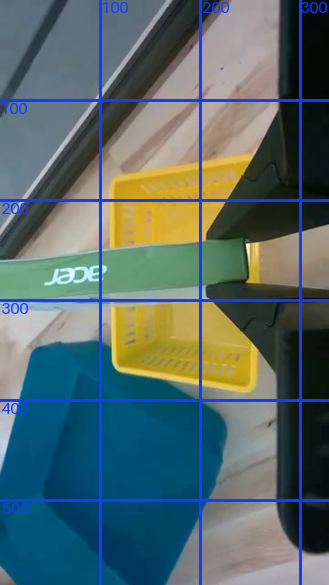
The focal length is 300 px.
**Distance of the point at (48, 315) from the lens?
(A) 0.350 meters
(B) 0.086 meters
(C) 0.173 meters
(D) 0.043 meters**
A

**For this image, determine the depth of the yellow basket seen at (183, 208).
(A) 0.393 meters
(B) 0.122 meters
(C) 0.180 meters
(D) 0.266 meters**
D

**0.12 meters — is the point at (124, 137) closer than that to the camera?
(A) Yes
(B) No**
B

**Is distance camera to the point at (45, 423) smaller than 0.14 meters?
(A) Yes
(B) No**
B

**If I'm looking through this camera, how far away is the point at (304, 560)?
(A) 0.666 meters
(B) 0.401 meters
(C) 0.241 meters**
C

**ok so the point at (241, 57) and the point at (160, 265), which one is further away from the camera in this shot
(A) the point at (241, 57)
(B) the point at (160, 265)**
A

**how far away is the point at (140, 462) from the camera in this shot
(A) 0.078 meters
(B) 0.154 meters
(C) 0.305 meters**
C

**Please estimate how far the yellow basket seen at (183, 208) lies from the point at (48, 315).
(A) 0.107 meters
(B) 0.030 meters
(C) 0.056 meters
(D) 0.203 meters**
D

